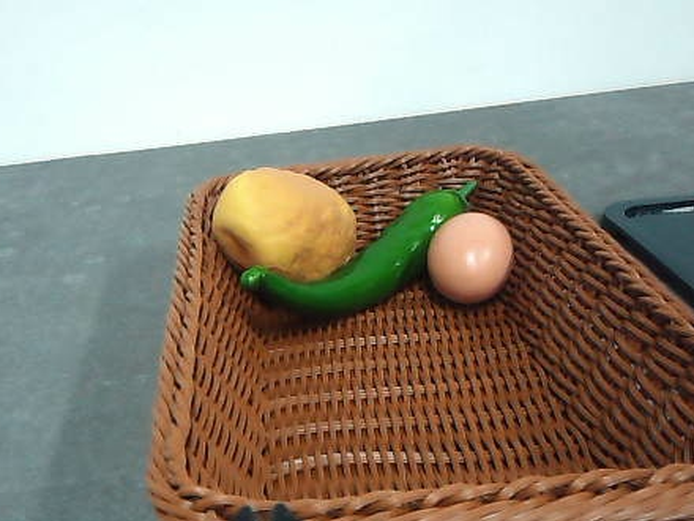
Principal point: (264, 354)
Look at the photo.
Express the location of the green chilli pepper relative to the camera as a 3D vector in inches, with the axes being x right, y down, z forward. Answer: [2.7, -1.9, 15.1]
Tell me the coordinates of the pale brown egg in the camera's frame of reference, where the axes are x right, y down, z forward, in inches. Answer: [4.1, -2.1, 14.3]
